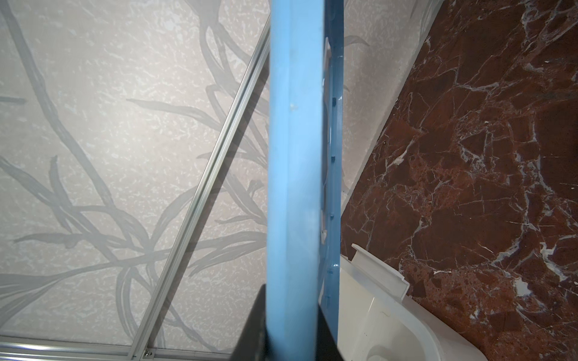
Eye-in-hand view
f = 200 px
Looking through the camera, the point at (194, 66) is about 45.3 centimeters away.
Between the point at (118, 40) and the blue lid at (293, 156), the one closer to the camera is the blue lid at (293, 156).
The point at (429, 260) is at a depth of 35.7 centimeters.
The vector from the point at (144, 134) to the blue lid at (293, 156) has a length of 51.3 centimeters.
The depth of the point at (144, 134) is 45.0 centimeters.
